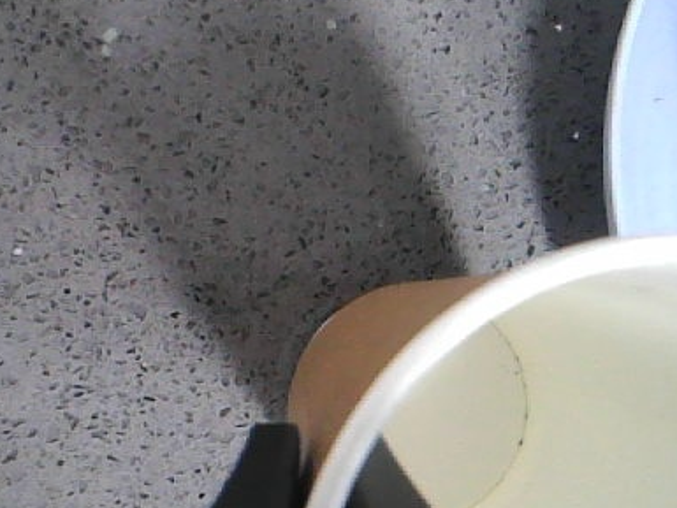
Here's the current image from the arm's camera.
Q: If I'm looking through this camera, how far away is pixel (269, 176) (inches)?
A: From where the picture was taken, pixel (269, 176) is about 8.8 inches away.
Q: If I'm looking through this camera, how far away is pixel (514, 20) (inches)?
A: From where the picture was taken, pixel (514, 20) is about 9.3 inches away.
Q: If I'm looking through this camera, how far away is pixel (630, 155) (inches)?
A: From where the picture was taken, pixel (630, 155) is about 8.6 inches away.
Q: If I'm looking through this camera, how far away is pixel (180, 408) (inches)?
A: From where the picture was taken, pixel (180, 408) is about 8.5 inches away.
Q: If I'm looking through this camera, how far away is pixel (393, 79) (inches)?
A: From where the picture was taken, pixel (393, 79) is about 9.1 inches away.
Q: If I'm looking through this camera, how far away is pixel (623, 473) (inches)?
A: From where the picture was taken, pixel (623, 473) is about 6.5 inches away.
